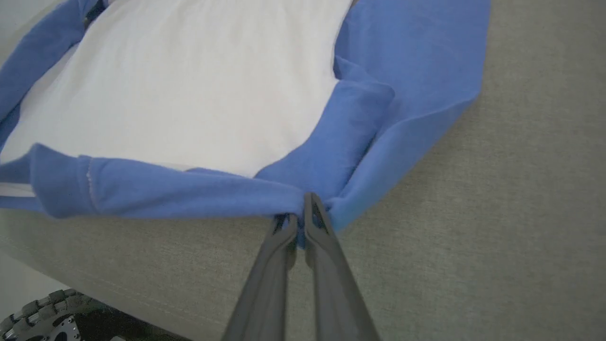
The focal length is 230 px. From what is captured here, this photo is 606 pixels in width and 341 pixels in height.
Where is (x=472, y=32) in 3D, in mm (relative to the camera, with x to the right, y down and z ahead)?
(139, -111, 183)

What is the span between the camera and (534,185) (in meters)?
0.135

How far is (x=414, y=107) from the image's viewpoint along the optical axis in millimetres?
163

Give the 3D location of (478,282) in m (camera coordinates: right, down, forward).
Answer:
(0.096, 0.061, 0.124)

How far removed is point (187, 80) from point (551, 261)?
0.913ft

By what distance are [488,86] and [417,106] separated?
5.7cm

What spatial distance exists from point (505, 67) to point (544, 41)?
5.4cm

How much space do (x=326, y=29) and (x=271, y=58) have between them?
5.4 cm

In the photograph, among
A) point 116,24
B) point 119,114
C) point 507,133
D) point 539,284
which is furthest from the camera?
point 116,24

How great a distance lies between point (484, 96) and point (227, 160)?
7.39 inches

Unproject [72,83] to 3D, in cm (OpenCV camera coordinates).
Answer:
(-23.2, -8.8, 22.5)

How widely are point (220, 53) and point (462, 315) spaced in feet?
0.829

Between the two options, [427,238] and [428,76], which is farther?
[428,76]

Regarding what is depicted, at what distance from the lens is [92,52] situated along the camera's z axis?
0.236 meters

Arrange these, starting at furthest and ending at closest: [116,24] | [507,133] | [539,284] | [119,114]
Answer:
1. [116,24]
2. [119,114]
3. [507,133]
4. [539,284]

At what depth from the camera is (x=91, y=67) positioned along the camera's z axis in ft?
0.748

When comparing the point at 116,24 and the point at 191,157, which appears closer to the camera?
the point at 191,157

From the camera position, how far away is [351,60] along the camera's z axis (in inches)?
7.31

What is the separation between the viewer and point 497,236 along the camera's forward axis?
0.425 ft

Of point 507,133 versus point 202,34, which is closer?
point 507,133

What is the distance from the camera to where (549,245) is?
0.122 meters

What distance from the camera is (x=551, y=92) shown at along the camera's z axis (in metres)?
0.156

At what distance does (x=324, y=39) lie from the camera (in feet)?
0.631
